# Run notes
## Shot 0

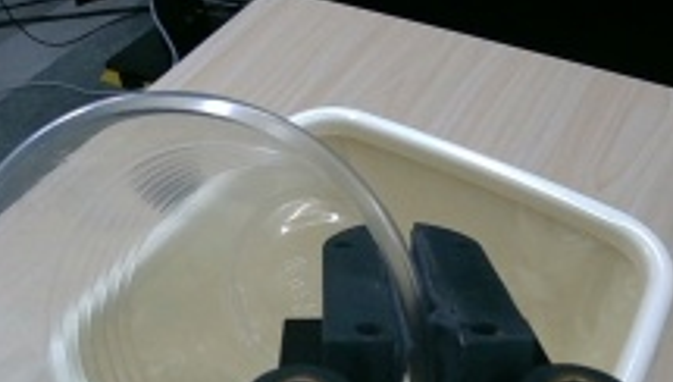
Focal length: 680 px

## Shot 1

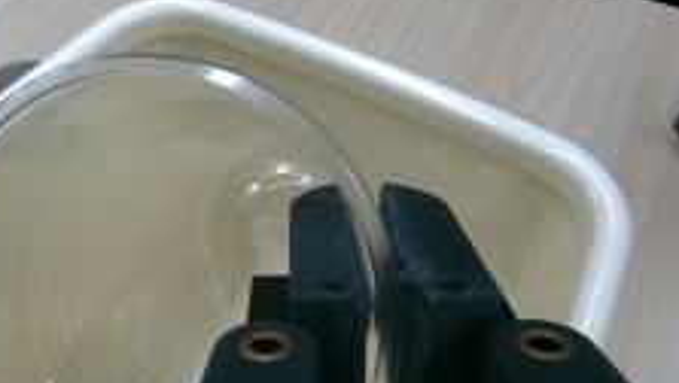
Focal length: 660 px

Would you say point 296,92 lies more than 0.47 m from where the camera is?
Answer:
no
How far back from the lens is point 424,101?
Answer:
0.182 m
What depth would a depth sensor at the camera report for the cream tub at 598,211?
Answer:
0.161 m
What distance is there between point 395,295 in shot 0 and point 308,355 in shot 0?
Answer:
0.014 m
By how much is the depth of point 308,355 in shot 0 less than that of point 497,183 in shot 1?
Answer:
0.099 m
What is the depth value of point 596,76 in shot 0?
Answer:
0.526 m
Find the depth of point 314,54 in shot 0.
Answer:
0.571 m
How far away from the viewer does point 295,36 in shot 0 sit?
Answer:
0.593 m
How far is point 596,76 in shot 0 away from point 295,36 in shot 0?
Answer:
0.248 m
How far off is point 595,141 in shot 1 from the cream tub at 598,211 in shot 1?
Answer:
0.227 m
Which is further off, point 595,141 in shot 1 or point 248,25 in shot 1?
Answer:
point 595,141 in shot 1
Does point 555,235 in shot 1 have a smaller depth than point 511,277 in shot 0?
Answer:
yes
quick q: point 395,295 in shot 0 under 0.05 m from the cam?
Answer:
no
